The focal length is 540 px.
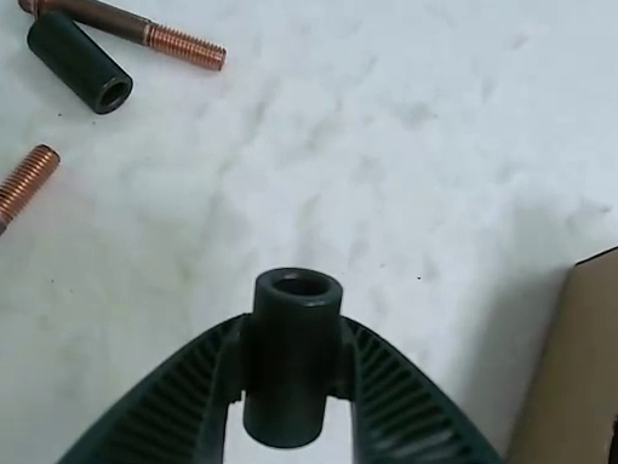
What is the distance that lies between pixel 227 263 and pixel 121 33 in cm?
9.5

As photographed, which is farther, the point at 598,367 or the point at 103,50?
the point at 103,50

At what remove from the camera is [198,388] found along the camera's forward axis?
0.10 meters

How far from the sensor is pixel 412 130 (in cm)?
22.4

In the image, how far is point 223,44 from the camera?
222 millimetres

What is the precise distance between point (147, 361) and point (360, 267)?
0.08 metres

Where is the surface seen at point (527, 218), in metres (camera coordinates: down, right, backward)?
(-0.005, 0.088, -0.220)

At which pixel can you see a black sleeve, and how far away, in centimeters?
[295,350], 11.9 centimeters

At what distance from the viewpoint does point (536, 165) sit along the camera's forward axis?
229 millimetres

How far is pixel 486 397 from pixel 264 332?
109 millimetres

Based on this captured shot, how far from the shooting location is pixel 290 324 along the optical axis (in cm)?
11.8

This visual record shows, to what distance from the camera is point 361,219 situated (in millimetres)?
207

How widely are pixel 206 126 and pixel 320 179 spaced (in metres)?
0.05

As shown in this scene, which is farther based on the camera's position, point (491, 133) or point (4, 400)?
point (491, 133)

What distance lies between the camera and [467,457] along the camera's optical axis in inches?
3.32

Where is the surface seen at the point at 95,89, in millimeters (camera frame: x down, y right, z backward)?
(-49, -73, -190)

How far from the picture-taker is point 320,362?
0.12m
